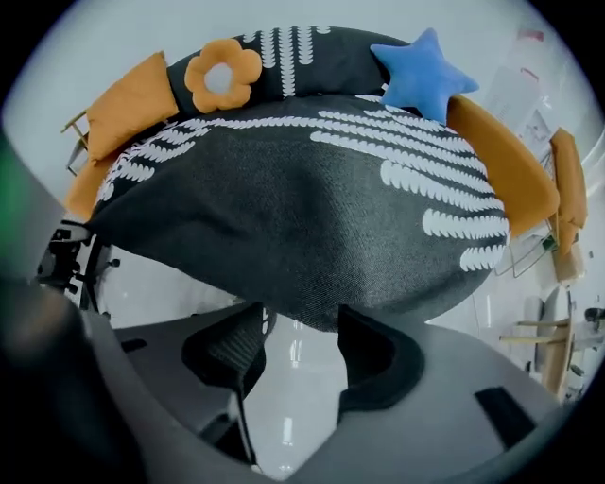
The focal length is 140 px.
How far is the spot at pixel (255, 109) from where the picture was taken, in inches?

Approximately 12.3 inches

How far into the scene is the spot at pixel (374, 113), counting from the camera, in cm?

Approximately 27.3 centimeters

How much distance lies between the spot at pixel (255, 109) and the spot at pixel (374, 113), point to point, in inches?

Approximately 12.7 inches

